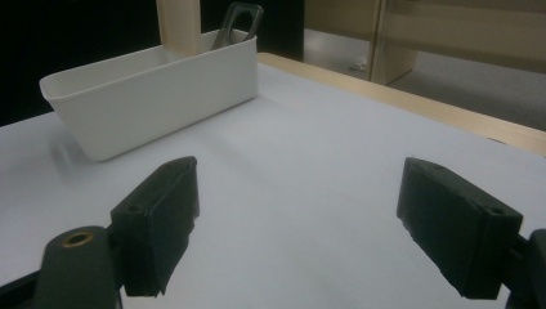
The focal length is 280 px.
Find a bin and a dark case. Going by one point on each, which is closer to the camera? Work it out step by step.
Bin: at (155, 97), depth ~ 35.0 cm
Dark case: at (237, 21), depth ~ 47.1 cm
Comparison: 35.0 < 47.1
Answer: bin
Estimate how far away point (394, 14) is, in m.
1.568
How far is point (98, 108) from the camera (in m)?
0.316
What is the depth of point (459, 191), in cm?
7.4
